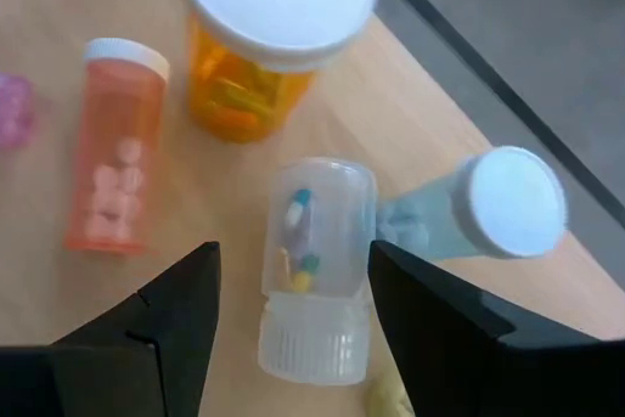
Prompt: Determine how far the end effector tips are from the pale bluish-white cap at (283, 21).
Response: 6.1 cm

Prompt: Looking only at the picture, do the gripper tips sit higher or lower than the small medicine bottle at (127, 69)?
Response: Lower

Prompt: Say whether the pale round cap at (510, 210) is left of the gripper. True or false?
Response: False

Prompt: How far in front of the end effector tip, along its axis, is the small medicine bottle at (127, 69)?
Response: 2.8 cm

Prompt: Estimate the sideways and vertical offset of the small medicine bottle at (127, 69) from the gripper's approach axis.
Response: Left by 5.2 cm, up by 4.9 cm

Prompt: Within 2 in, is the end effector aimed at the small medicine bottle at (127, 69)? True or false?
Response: False

